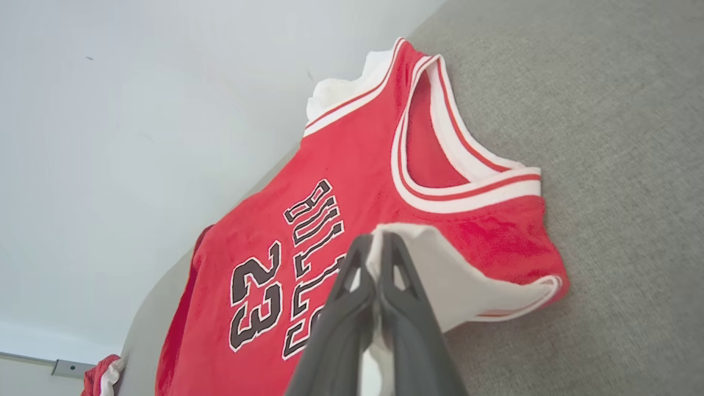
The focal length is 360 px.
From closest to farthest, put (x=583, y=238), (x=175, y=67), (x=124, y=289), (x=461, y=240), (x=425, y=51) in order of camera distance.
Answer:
(x=583, y=238), (x=461, y=240), (x=425, y=51), (x=175, y=67), (x=124, y=289)

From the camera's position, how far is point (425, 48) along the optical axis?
1.153ft

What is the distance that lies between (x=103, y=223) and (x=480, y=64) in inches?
30.26

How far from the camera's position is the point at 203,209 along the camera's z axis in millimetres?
743

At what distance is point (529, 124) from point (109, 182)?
0.716 m

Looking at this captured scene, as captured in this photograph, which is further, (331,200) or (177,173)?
(177,173)

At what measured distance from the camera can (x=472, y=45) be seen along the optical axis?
295 millimetres

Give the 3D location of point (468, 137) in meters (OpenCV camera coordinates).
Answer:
(0.080, -0.042, 0.242)

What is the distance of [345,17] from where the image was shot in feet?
1.730

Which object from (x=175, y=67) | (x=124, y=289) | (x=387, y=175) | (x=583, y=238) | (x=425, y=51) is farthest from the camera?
(x=124, y=289)

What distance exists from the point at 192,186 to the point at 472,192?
0.611 meters

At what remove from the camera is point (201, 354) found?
355mm

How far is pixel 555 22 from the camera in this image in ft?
0.790

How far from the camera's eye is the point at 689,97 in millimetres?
156

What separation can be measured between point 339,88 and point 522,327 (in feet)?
1.012

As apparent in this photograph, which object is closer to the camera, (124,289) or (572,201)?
(572,201)

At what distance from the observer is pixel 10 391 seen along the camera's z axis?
953 millimetres

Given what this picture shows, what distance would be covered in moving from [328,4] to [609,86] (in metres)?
0.421

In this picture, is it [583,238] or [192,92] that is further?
[192,92]

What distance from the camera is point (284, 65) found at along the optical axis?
0.568 m

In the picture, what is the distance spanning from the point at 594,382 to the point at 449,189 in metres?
0.133

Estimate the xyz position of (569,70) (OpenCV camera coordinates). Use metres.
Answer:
(0.131, -0.078, 0.211)

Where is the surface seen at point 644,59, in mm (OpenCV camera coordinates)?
(156, -75, 181)
